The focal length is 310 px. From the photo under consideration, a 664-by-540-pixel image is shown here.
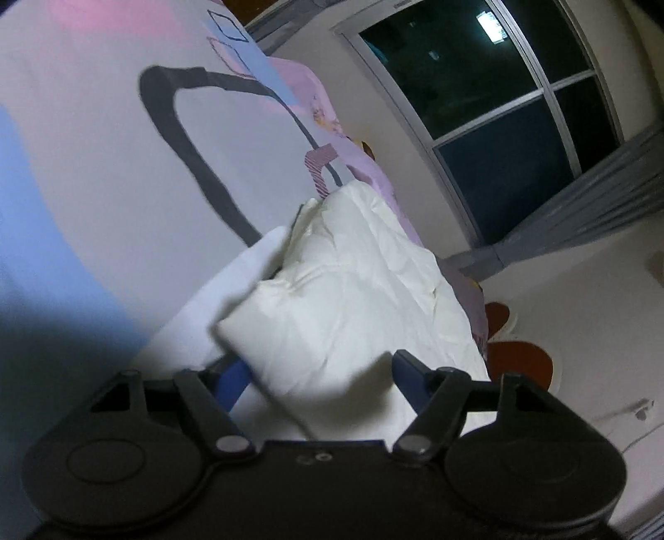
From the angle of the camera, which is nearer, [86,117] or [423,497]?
[423,497]

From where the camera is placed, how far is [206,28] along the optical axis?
0.259 meters

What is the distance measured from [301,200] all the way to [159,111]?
0.157m

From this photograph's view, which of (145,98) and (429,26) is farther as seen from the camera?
(429,26)

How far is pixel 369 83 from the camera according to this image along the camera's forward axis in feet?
4.868

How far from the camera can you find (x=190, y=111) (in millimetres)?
186

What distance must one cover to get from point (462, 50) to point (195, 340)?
196.8cm

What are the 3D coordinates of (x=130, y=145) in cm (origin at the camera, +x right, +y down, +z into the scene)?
(-10.5, -7.2, 13.0)

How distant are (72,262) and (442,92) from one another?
191.1 centimetres

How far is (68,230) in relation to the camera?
0.090 meters

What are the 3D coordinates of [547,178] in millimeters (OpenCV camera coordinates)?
(1440, -662, 1563)

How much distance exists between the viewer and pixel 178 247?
0.464 feet

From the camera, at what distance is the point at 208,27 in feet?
0.863

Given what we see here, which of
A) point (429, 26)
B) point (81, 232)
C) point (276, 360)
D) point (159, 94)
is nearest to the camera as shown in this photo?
point (81, 232)

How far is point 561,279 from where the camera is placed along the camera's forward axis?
5.799ft

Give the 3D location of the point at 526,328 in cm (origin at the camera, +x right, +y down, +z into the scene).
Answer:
(129.0, 31.2, 168.6)

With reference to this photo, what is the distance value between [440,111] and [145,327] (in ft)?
6.207

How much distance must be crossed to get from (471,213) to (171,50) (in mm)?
1967

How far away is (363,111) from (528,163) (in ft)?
3.570

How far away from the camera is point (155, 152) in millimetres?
146

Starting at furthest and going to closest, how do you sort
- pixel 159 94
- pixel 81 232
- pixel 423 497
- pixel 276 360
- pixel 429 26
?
pixel 429 26
pixel 159 94
pixel 276 360
pixel 81 232
pixel 423 497

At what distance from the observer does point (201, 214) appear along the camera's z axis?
0.164 meters
